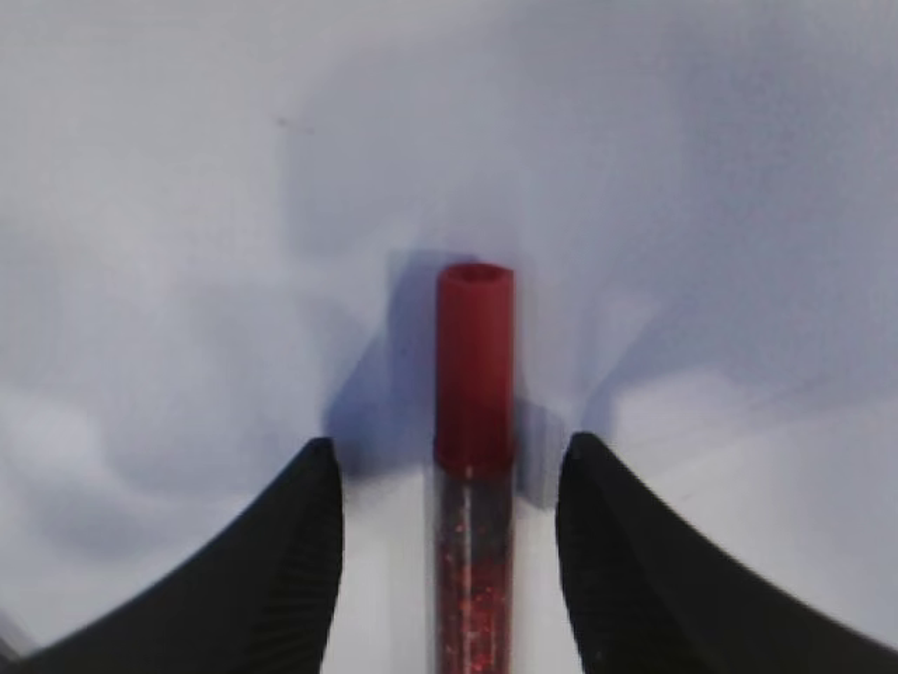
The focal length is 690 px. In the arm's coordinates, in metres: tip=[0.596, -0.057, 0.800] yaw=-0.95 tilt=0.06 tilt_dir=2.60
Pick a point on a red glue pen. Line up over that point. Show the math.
Red glue pen: pixel (473, 423)
Where the gripper would land: (445, 455)
Offset right in the image ~ 0.005 m
Offset up in the image ~ 0.012 m
Image right, in the arm's axes = (cos(yaw), sin(yaw)) = (cos(-0.95), sin(-0.95)) = (0.582, -0.813)
Image up, in the arm's axes = (-sin(yaw), cos(yaw)) = (0.813, 0.582)
Move = offset right * image right + offset up * image up = 0.005 * (0.582, -0.813) + 0.012 * (0.813, 0.582) = (0.013, 0.003) m
Goal = tip + move = (0.596, -0.057) + (0.013, 0.003) = (0.609, -0.054) m
Distance to move = sqrt(0.013**2 + 0.003**2) = 0.013 m
Already lined up (within 0.02 m)? 0.013 < 0.02, so yes
